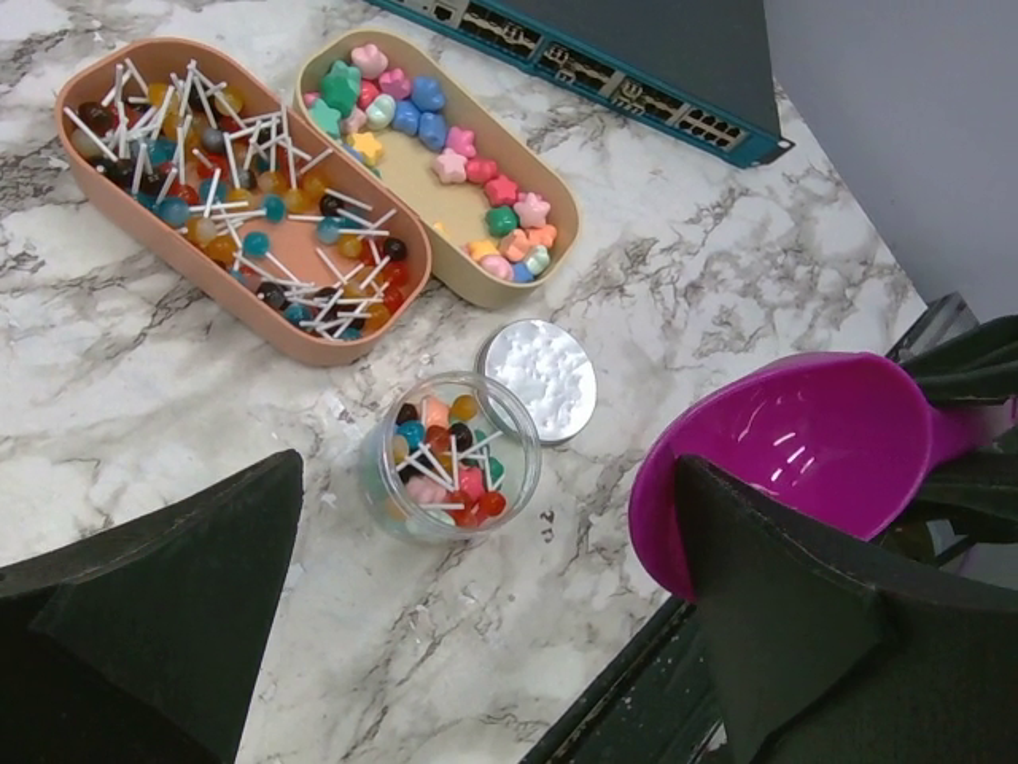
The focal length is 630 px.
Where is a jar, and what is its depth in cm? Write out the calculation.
Position in the image: (503, 422)
Opposite edges: (361, 457), (540, 457)
Size in the image = 540 - 361 = 179 px
Actual size ≈ 10.1 cm
Depth = focal length * actual size / size in the image = 630 * 10.1 / 179 = 35.5 cm
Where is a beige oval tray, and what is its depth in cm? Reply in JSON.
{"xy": [457, 207], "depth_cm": 41.8}
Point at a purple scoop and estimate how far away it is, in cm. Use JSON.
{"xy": [832, 433], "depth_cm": 19.4}
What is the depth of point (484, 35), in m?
0.466
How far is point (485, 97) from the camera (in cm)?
46.6
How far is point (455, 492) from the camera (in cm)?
32.5
